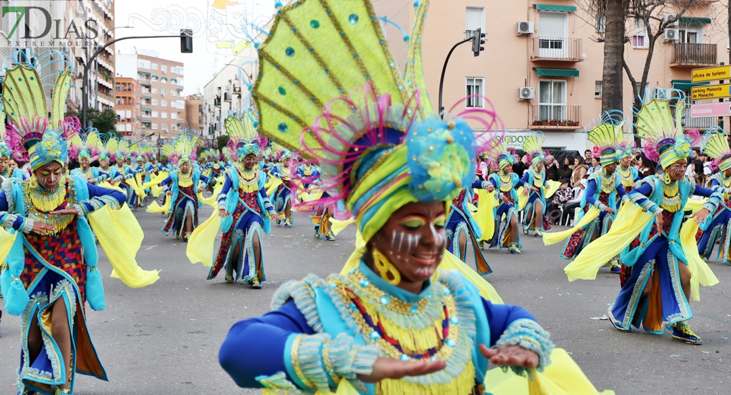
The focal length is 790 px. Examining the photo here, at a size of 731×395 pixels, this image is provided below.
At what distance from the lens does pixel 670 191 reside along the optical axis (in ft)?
23.8

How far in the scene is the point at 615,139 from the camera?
453 inches

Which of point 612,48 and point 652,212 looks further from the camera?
point 612,48

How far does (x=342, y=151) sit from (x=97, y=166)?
17907 millimetres

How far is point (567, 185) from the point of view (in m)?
20.0

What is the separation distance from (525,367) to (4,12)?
98.8 ft

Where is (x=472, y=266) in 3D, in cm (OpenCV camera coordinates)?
(162, 105, 1192)

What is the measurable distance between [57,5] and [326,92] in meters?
49.9

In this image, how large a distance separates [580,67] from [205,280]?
27.1 metres

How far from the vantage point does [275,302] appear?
7.09ft

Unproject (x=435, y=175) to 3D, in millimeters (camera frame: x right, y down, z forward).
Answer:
(177, -56, 1997)

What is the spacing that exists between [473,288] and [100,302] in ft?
12.7

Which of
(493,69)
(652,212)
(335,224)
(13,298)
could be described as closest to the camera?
(13,298)

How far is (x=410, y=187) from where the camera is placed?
2.07m

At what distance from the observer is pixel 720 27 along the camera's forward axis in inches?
1195

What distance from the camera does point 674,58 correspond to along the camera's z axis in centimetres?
3430

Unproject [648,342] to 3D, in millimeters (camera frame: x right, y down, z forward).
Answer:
(2488, 1277, 6912)

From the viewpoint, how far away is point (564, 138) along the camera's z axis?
34.3 m

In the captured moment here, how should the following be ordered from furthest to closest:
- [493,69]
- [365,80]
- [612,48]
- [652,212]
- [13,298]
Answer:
[493,69]
[612,48]
[652,212]
[13,298]
[365,80]

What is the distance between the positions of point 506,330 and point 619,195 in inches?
377

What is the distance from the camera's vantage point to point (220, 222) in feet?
34.4

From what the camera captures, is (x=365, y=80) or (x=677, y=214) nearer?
(x=365, y=80)
